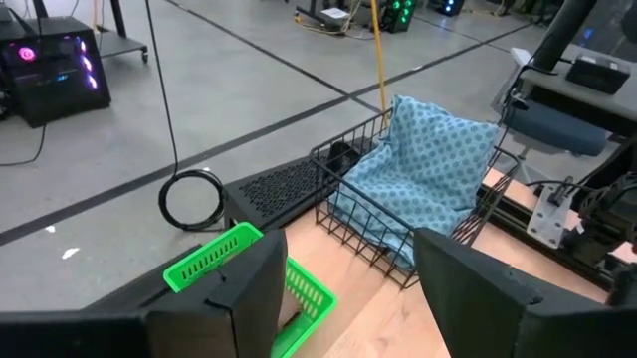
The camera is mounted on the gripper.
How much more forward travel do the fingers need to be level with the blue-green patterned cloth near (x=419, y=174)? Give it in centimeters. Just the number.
40.8
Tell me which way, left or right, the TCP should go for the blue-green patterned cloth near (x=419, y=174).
right
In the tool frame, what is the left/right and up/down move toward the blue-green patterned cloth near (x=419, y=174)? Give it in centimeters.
right 15.0, down 11.3
